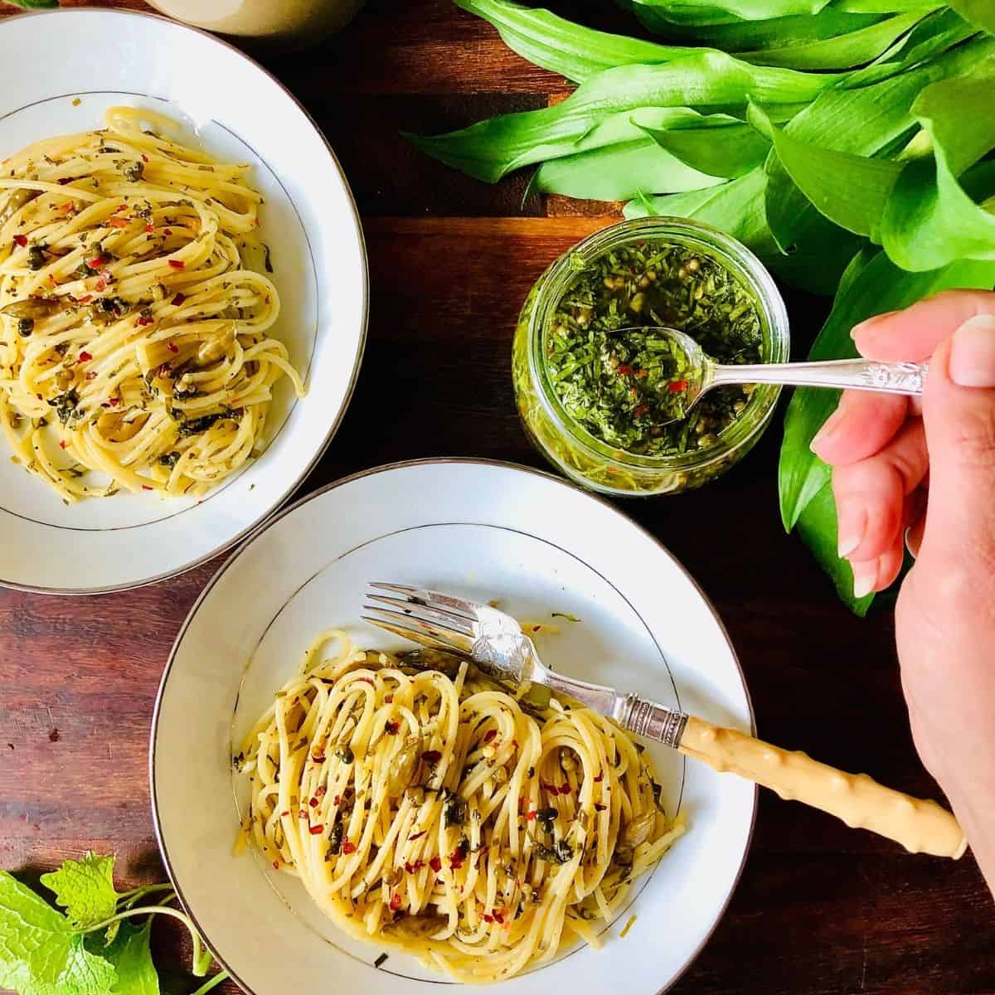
To fit around the spaghetti pasta at 448,809, the fingers should spread 9.1 centimetres.
The glass jar measures 8.7 centimetres across.
The true length of the cream fork handle at 827,789, not its pixel size, is 9.2 centimetres.
Along its longest axis, the spaghetti pasta at 448,809 measures 13.5 centimetres.
A straight line from the fork at 662,721 to the glass jar at 595,449 would be 8.7 centimetres long.
The distance of the green leaf at 613,99 from the spaghetti pasta at 448,809 is about 23.0 centimetres.
